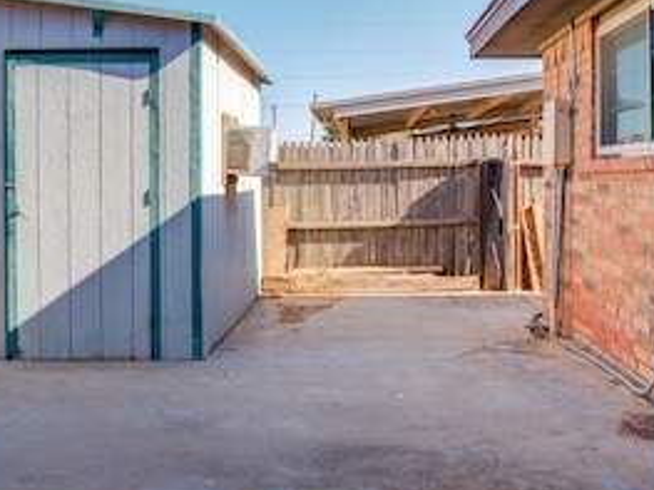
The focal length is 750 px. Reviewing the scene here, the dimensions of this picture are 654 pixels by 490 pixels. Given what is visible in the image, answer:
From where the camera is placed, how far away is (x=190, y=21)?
16.3 ft

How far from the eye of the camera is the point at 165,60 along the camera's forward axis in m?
5.04

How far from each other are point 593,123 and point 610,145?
27 centimetres

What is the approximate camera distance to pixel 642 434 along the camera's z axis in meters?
3.55

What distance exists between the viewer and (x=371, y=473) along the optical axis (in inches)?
122

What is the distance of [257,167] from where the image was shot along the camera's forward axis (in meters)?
6.15

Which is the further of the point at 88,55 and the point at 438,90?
the point at 438,90

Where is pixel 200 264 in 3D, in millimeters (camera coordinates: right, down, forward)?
(-882, 126, 5218)

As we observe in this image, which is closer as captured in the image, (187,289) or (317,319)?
(187,289)

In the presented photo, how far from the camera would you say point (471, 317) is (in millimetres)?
6679

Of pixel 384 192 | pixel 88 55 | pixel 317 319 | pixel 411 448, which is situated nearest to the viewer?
pixel 411 448

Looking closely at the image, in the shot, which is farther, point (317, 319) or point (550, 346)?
point (317, 319)

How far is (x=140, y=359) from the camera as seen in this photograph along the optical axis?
521cm

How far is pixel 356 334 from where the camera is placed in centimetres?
597

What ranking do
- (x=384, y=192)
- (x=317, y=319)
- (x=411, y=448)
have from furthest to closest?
(x=384, y=192) > (x=317, y=319) > (x=411, y=448)

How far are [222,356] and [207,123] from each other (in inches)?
67.2

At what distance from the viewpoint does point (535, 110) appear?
12706 millimetres

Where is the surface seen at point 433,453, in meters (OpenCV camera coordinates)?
(0.46, 0.89, 3.32)

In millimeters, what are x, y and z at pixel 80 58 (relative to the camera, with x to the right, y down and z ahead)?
(-1701, -1297, 5050)

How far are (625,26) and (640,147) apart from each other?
2.59ft

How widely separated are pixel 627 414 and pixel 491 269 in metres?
4.65

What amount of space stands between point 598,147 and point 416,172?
4156 mm

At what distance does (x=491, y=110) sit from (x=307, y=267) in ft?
19.2
